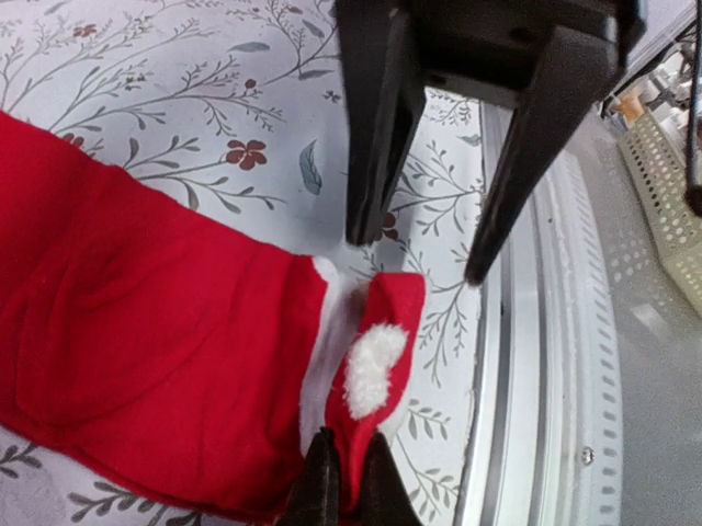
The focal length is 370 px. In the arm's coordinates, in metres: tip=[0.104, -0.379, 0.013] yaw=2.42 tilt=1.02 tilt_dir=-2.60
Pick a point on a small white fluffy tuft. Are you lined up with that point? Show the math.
Small white fluffy tuft: at (376, 351)
Where the gripper would land if it went straight down: (328, 446)
Gap right in the image ≈ -0.006 m (measured parallel to the ground, though from here the point appears right of the landing spot)
Gap up in the image ≈ 0.021 m
Image right, in the arm's axes = (cos(yaw), sin(yaw)) = (cos(2.42), sin(2.42)) = (-0.751, 0.661)
Image up, in the arm's axes = (-sin(yaw), cos(yaw)) = (-0.661, -0.751)
Move = gap right × image right + gap up × image up = -0.006 × (-0.751, 0.661) + 0.021 × (-0.661, -0.751) = (-0.009, -0.020) m
New position = tip + move = (0.104, -0.379) + (-0.009, -0.020) = (0.095, -0.399) m
Length of the move = √((-0.009)² + (-0.020)²) = 0.022 m
Lined up (within 0.02 m)? 0.022 ≥ 0.02, so no
